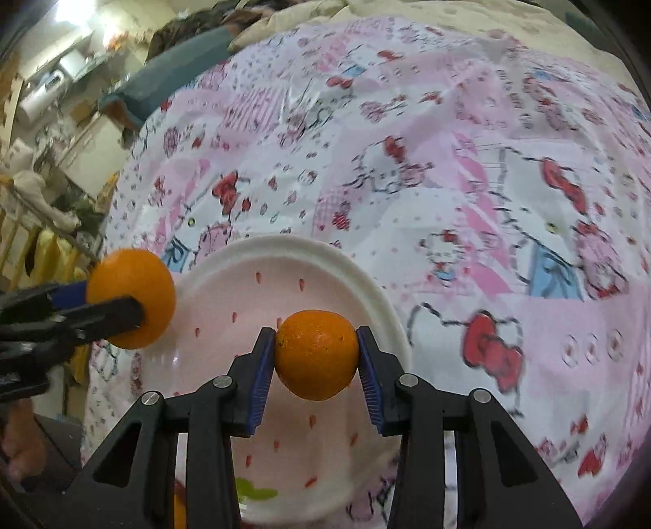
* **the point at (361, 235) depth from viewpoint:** 7 inches
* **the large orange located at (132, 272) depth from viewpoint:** 4 inches
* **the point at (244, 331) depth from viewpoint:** 7 inches
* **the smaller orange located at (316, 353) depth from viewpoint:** 4 inches
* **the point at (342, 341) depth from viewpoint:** 4 inches
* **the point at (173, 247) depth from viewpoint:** 9 inches
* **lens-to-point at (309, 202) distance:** 7 inches
